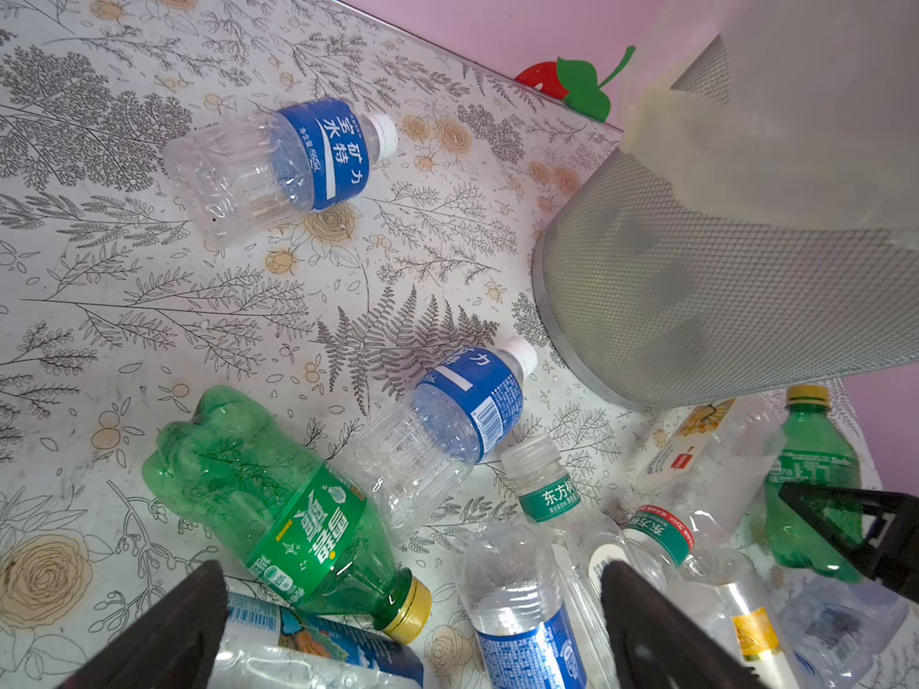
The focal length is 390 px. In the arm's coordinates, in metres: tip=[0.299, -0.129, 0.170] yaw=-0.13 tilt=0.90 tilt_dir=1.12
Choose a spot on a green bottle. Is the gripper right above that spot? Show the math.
Green bottle: pixel (231, 475)
Spot straight below the gripper: (332, 557)
Gap right in the picture ≈ -0.050 m
Gap up in the picture ≈ 0.035 m
Picture right, in the arm's axes = (cos(yaw), sin(yaw)) = (cos(-0.13), sin(-0.13)) = (0.992, -0.130)
Picture up, in the arm's axes = (-sin(yaw), cos(yaw)) = (0.130, 0.992)
Move = gap right · picture right + gap up · picture up = -0.050 · (0.992, -0.130) + 0.035 · (0.130, 0.992) = (-0.045, 0.041) m
New position = tip + move = (0.299, -0.129) + (-0.045, 0.041) = (0.254, -0.088) m
Distance to move = √((-0.045)² + 0.041²) = 0.061 m
Lined up (within 0.02 m)? 0.061 ≥ 0.02, so no
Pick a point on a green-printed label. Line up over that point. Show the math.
Green-printed label: pixel (292, 558)
Spot straight below the gripper: (332, 557)
Gap right in the picture ≈ -0.018 m
Gap up in the picture ≈ 0.001 m
Picture right, in the arm's axes = (cos(yaw), sin(yaw)) = (cos(-0.13), sin(-0.13)) = (0.992, -0.130)
Picture up, in the arm's axes = (-sin(yaw), cos(yaw)) = (0.130, 0.992)
Move = gap right · picture right + gap up · picture up = -0.018 · (0.992, -0.130) + 0.001 · (0.130, 0.992) = (-0.018, 0.003) m
New position = tip + move = (0.299, -0.129) + (-0.018, 0.003) = (0.281, -0.126) m
Distance to move = √((-0.018)² + 0.003²) = 0.018 m
Lined up before the move (within 0.02 m)? 0.018 < 0.02, so yes
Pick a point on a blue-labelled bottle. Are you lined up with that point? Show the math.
Blue-labelled bottle: pixel (262, 168)
Spot straight below the gripper: (332, 557)
Gap right in the picture ≈ -0.058 m
Gap up in the picture ≈ 0.202 m
Picture right, in the arm's axes = (cos(yaw), sin(yaw)) = (cos(-0.13), sin(-0.13)) = (0.992, -0.130)
Picture up, in the arm's axes = (-sin(yaw), cos(yaw)) = (0.130, 0.992)
Move = gap right · picture right + gap up · picture up = -0.058 · (0.992, -0.130) + 0.202 · (0.130, 0.992) = (-0.031, 0.208) m
New position = tip + move = (0.299, -0.129) + (-0.031, 0.208) = (0.268, 0.079) m
Distance to move = √((-0.031)² + 0.208²) = 0.210 m
Lined up (within 0.02 m)? 0.210 ≥ 0.02, so no
